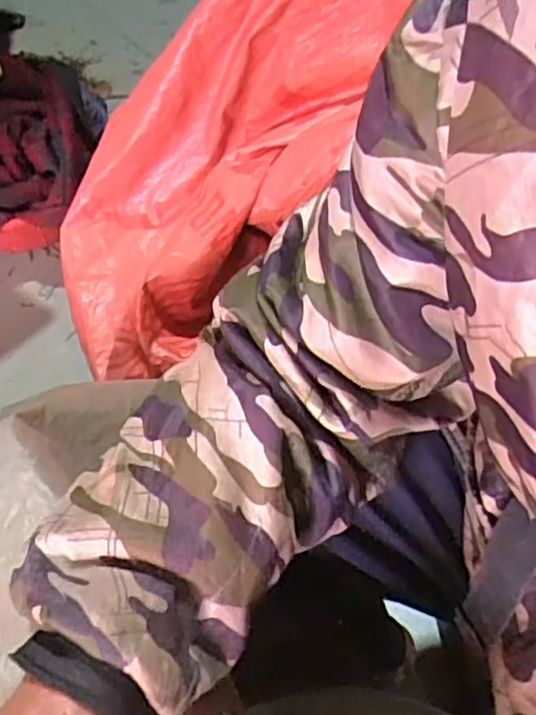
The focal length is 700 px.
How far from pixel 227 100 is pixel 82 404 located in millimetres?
410

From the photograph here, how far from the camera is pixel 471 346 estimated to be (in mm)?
305

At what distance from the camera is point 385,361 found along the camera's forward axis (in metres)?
0.361

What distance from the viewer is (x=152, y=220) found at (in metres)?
0.863

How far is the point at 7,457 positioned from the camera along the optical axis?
47.1 centimetres

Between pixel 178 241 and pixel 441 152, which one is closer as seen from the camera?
pixel 441 152

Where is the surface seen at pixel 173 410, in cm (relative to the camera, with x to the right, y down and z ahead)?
(-5.2, 2.9, 38.8)

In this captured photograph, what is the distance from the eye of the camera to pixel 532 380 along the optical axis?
27.5cm

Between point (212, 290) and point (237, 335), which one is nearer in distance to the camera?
point (237, 335)

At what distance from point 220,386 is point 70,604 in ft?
0.439

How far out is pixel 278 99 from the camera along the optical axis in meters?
0.780

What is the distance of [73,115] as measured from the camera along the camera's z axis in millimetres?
1271

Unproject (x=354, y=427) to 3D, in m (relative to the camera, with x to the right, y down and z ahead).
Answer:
(0.046, 0.037, 0.379)

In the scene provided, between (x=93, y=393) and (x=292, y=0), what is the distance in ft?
1.403

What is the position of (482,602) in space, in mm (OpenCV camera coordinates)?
(117, 134, 393)

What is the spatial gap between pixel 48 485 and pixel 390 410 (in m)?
0.232

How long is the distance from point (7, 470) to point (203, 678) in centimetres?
20.0

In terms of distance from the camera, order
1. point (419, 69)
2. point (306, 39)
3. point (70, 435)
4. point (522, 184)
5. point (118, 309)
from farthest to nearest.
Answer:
point (118, 309), point (306, 39), point (70, 435), point (419, 69), point (522, 184)

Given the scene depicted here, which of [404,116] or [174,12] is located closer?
[404,116]

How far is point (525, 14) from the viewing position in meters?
0.238

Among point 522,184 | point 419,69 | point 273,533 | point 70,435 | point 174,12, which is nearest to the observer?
point 522,184

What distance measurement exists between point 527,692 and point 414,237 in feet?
0.740

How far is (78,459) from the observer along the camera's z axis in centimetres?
54.3
